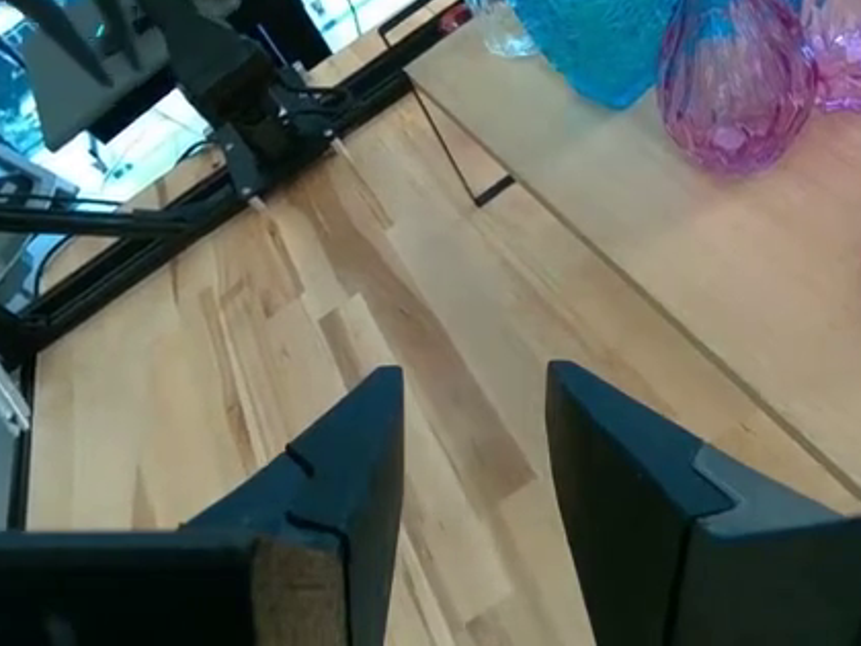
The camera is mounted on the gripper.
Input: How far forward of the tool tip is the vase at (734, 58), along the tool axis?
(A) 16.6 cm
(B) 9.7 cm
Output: A
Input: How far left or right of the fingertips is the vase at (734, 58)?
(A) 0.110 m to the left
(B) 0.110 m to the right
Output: B
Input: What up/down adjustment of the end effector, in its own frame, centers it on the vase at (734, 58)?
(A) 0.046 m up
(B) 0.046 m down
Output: A
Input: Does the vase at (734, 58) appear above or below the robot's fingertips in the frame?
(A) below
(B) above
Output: B
